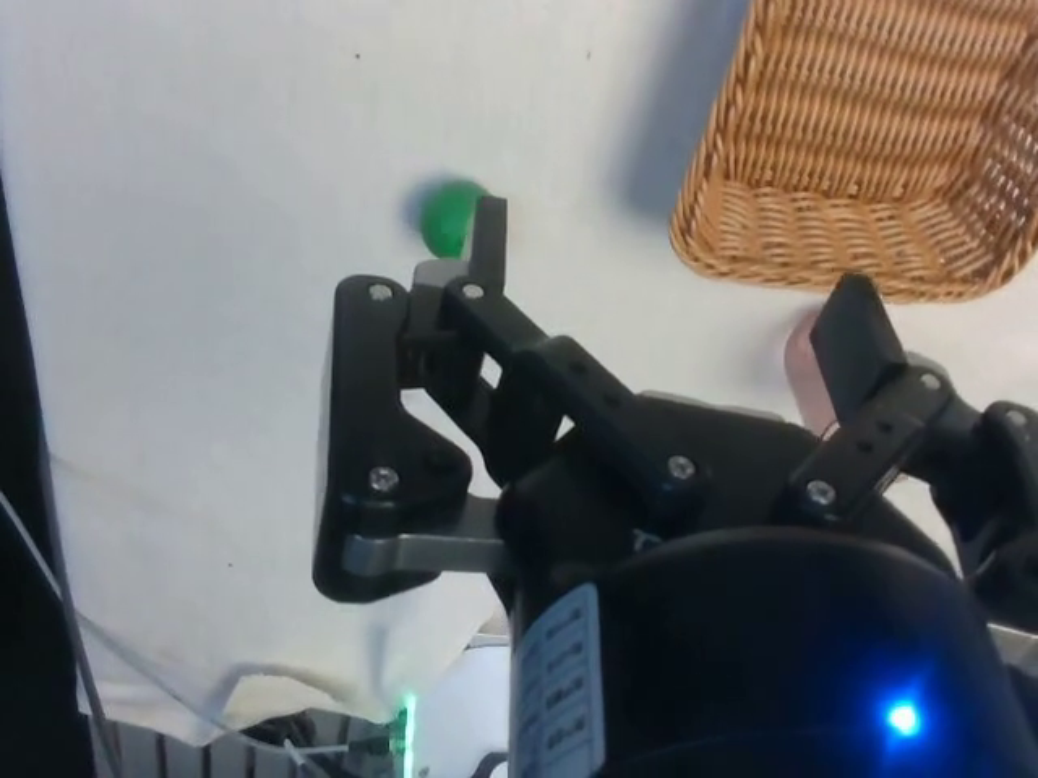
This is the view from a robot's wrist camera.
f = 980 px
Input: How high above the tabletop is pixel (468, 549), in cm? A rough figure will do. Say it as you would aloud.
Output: thirty-nine centimetres
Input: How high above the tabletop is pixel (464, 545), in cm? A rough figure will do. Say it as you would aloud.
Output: thirty-nine centimetres
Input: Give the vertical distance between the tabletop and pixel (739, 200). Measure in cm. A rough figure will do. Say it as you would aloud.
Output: two centimetres
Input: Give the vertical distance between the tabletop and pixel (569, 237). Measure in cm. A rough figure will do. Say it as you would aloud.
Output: zero centimetres
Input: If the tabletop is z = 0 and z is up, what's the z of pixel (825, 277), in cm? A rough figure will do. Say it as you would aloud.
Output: six centimetres
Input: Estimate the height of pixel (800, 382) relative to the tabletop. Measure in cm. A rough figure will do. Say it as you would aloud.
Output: four centimetres
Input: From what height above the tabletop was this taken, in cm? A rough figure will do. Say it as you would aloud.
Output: forty-eight centimetres
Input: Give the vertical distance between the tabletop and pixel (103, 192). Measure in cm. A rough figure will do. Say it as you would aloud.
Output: zero centimetres
